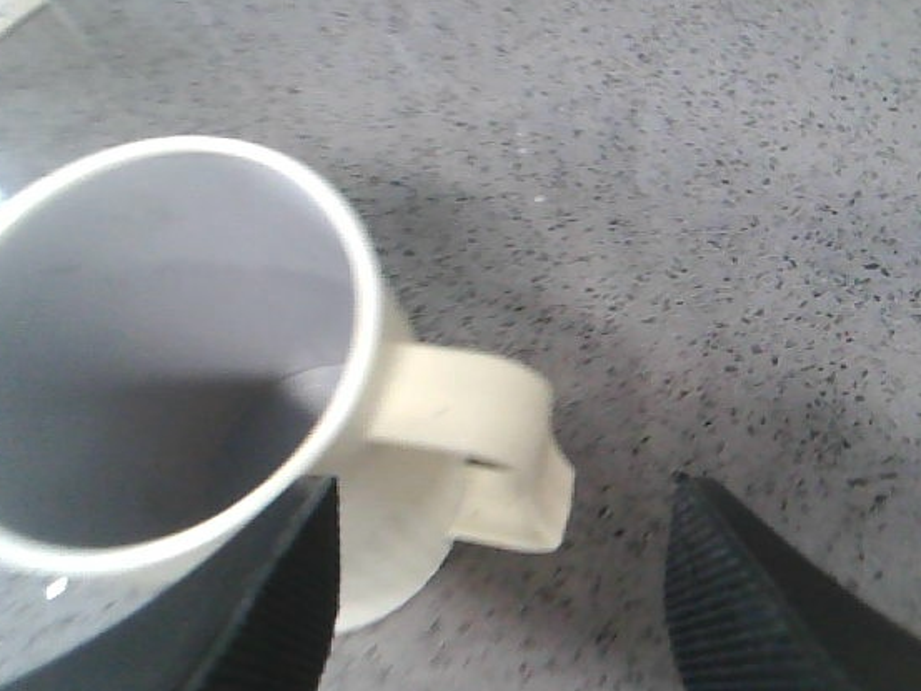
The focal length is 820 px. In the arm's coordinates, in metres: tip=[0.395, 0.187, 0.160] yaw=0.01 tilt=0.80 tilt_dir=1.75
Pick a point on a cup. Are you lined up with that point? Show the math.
Cup: at (195, 342)
Going straight down, the gripper lands at: (590, 628)
Error right in the image ~ -0.088 m
Error up in the image ~ 0.064 m
Image right, in the arm's axes = (cos(yaw), sin(yaw)) = (cos(0.01), sin(0.01)) = (1.000, 0.010)
Image up, in the arm's axes = (-sin(yaw), cos(yaw)) = (-0.010, 1.000)
Move = error right * image right + error up * image up = -0.088 * (1.000, 0.010) + 0.064 * (-0.010, 1.000) = (-0.089, 0.063) m
New position = tip + move = (0.395, 0.187) + (-0.089, 0.063) = (0.306, 0.250) m
Length of the move = sqrt((-0.089)**2 + 0.063**2) = 0.109 m
Lined up (within 0.02 m)? 0.109 >= 0.02, so no
